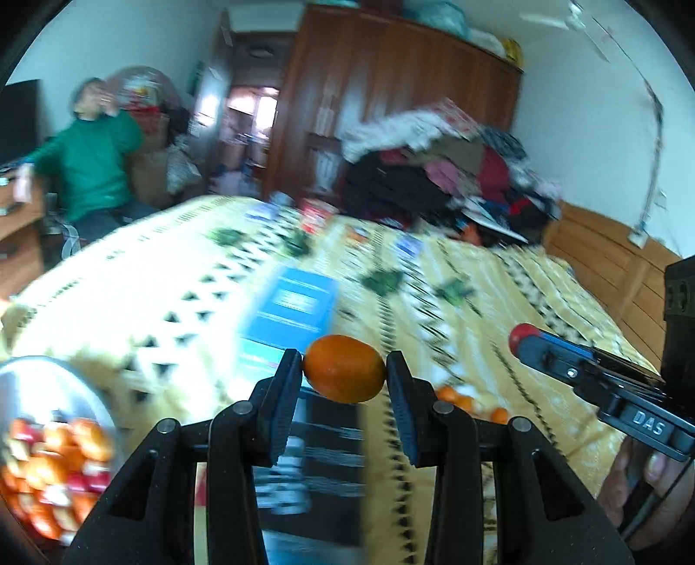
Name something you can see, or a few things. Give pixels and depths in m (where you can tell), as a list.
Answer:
- clear bowl (31, 370)
- tomato (517, 334): 0.147 m
- black box (321, 443): 0.197 m
- blue box (295, 313): 0.285 m

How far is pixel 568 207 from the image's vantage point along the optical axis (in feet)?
3.533

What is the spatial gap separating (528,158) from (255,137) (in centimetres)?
426.1

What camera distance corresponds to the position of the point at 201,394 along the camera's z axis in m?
0.297

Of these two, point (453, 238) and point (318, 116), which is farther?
point (318, 116)

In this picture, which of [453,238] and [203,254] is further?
[453,238]

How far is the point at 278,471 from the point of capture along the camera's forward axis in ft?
0.520

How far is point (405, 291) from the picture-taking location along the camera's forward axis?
0.750 meters

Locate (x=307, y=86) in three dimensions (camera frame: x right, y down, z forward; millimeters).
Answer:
(-296, -1515, 1558)

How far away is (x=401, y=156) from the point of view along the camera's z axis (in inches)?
55.25

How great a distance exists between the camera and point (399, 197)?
1444mm

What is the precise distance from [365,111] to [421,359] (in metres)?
1.870

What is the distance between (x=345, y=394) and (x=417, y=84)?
86.79 inches

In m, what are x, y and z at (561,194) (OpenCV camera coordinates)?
(1.259, -0.562, 1.121)

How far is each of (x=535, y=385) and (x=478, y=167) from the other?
132.7 cm

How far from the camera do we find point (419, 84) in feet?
5.030

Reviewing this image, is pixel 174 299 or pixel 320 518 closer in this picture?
pixel 320 518

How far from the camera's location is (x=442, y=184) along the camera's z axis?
4.529ft
